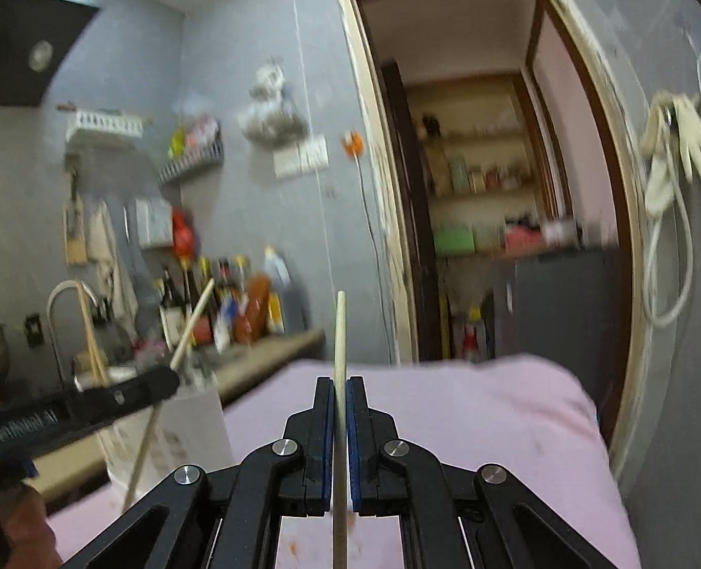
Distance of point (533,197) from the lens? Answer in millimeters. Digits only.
1766

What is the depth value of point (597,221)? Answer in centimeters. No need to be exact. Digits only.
111

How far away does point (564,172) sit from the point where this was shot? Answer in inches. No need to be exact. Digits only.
56

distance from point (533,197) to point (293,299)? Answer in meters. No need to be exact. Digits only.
1.75

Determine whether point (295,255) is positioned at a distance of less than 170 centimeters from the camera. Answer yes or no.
yes

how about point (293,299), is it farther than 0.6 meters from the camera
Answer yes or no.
yes

